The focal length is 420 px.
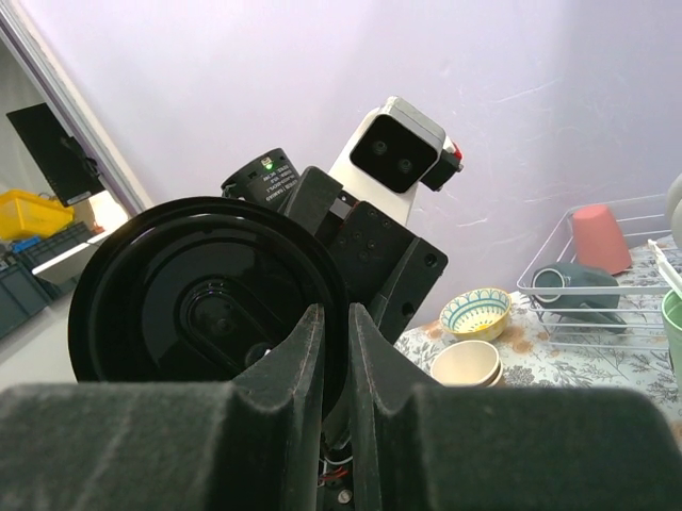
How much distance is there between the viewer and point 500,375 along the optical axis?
19.61 inches

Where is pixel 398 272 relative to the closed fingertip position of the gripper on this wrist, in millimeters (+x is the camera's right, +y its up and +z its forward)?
(32, 13, 78)

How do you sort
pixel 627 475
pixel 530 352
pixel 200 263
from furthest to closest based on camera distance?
1. pixel 530 352
2. pixel 200 263
3. pixel 627 475

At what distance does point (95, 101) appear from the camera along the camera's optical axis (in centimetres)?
76.5

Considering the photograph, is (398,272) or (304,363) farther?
(398,272)

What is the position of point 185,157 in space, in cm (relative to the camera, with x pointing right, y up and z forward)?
(-29.4, 19.5, 78.9)

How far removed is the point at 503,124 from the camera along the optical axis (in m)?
0.722

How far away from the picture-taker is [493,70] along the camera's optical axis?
2.270ft

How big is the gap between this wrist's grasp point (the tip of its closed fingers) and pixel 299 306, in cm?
1.4

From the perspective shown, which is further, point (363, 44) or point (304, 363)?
point (363, 44)

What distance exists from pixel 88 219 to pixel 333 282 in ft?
14.467

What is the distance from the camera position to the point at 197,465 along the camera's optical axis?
3.2 centimetres

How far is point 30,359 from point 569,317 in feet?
11.307

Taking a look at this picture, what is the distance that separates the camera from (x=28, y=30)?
2.355ft

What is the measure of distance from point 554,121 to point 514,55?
0.436 feet

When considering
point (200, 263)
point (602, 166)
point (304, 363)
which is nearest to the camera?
point (304, 363)

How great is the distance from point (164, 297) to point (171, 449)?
12.2cm

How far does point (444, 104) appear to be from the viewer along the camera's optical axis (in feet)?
2.353

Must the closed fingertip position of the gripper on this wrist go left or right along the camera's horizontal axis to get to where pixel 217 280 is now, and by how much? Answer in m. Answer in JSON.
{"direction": "left", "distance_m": 0.041}

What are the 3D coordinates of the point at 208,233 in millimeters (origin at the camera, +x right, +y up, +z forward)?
(-44, 9, 139)

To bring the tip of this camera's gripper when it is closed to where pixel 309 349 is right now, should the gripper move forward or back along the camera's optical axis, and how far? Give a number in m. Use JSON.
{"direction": "back", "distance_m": 0.049}

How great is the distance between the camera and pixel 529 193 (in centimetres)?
76.4

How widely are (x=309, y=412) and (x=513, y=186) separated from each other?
762 mm

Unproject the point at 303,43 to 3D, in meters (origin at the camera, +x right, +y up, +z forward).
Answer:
(-0.064, 0.365, 0.699)

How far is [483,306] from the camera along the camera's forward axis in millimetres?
738

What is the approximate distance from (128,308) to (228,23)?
0.704 meters

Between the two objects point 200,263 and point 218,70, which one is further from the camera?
point 218,70
